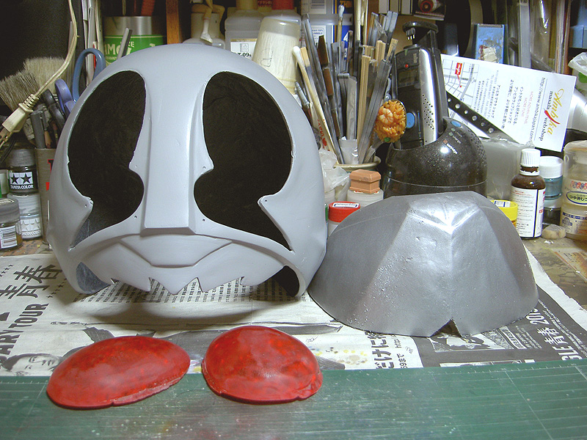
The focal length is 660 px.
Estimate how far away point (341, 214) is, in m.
0.67
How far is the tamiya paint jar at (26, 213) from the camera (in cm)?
72.8
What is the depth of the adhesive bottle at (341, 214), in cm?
68.7
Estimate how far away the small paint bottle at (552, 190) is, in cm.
75.7
